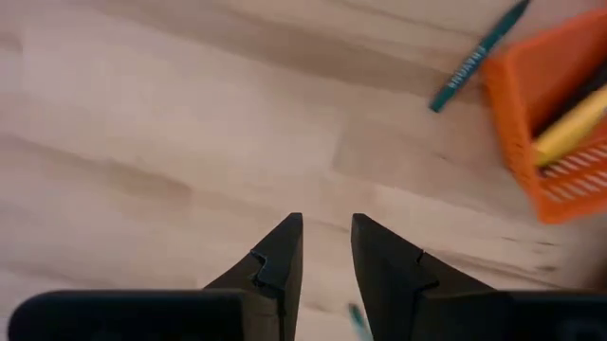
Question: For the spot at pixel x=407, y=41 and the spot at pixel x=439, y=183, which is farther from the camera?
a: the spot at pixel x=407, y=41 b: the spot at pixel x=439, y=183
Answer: b

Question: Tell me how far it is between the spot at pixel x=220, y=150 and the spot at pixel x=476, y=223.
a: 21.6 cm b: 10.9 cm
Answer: a

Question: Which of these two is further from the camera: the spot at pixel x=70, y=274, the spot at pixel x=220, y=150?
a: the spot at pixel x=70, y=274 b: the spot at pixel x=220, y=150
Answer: a

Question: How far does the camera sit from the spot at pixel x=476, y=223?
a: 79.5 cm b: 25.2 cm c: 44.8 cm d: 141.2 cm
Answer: b

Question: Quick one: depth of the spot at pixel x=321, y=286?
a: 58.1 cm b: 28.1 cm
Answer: b

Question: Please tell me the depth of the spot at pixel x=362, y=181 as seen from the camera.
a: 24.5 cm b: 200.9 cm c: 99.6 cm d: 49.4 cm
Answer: a

